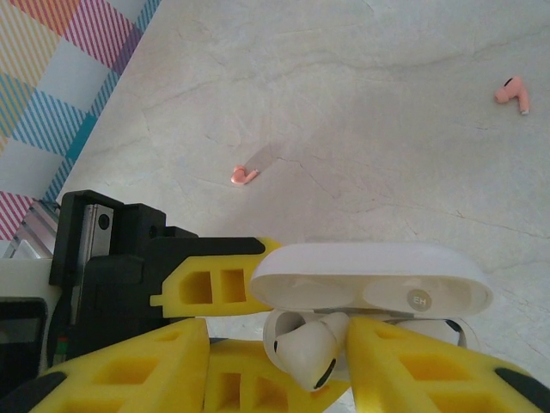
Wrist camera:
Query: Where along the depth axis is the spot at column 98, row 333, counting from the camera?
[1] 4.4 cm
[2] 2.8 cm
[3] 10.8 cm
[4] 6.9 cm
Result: [3] 10.8 cm
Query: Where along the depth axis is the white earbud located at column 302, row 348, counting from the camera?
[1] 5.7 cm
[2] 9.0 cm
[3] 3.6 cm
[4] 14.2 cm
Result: [2] 9.0 cm
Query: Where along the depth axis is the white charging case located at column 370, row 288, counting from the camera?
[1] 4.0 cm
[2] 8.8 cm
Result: [2] 8.8 cm
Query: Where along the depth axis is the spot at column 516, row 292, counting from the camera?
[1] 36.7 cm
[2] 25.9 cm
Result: [2] 25.9 cm
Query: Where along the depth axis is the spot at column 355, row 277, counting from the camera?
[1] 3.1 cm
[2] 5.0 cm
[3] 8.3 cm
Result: [3] 8.3 cm
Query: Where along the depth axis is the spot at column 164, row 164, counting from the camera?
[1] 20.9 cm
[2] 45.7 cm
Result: [2] 45.7 cm
